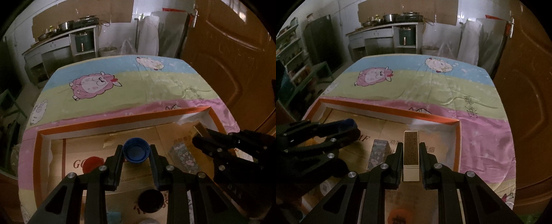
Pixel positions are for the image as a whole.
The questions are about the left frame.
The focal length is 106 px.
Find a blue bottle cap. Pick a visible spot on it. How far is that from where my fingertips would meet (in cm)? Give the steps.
Where the fingertips would meet: at (136, 147), depth ≈ 13.1 cm
Blue bottle cap: at (136, 152), depth ≈ 11.4 cm
Ahead = object depth - fingertip depth = 11.4 - 13.1 = -1.7 cm
Right of the fingertips ≈ -0.1 cm
Down from the fingertips ≈ 0.1 cm
Distance = √(ahead² + right² + down²) = √((-1.7)² + (-0.1)² + 0.1²) = 1.7 cm
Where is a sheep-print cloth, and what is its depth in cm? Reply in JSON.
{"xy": [131, 82], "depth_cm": 23.1}
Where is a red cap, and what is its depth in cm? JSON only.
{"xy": [92, 162], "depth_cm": 11.2}
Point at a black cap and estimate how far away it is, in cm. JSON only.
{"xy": [151, 200], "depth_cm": 9.0}
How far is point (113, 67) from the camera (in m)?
0.271
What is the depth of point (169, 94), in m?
0.219
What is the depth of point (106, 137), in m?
0.146
